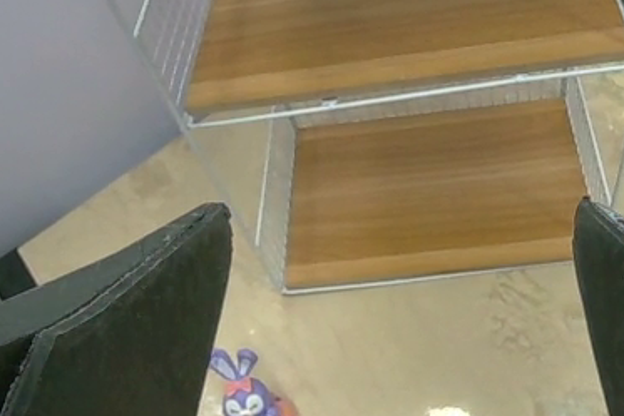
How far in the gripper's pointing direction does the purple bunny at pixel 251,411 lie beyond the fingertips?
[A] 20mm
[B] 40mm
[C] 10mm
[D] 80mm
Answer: [D]
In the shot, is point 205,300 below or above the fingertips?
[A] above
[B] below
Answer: [B]
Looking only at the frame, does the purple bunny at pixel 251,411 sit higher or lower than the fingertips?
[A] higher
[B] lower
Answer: [B]
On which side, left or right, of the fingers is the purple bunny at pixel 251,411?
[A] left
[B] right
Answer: [A]
